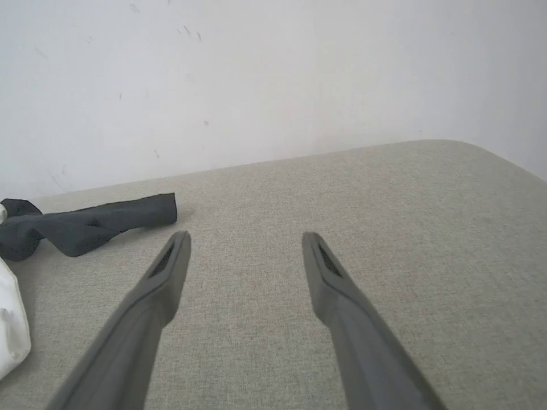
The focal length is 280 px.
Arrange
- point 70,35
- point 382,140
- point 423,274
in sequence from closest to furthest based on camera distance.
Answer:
point 423,274, point 70,35, point 382,140

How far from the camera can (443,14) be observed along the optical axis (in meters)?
0.474

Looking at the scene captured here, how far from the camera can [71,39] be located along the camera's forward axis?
45.1 cm

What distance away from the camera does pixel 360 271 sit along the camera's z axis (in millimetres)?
228

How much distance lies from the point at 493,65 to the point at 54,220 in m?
0.721

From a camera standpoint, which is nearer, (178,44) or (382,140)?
(178,44)

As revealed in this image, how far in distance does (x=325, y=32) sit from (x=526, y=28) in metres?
0.348

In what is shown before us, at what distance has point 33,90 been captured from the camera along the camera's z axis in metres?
0.491

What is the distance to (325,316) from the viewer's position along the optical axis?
0.085 m

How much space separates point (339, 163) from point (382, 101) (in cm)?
22.6

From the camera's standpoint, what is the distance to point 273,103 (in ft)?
1.772

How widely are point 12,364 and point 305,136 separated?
1.766 ft

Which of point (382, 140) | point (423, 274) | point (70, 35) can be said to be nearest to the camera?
point (423, 274)

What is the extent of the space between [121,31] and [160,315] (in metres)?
0.550

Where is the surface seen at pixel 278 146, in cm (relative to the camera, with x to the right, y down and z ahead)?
(0.8, -12.1, 59.1)

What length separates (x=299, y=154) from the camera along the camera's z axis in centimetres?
60.3

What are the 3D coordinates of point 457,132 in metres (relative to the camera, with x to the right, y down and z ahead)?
(0.371, -0.146, 0.596)

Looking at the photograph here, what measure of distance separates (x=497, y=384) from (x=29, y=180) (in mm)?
838

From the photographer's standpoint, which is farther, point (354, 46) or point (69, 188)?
point (69, 188)

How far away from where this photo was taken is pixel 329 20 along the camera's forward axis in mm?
468

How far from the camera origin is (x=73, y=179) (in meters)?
0.604

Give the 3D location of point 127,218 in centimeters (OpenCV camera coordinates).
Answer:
(-14.9, 1.4, 27.3)
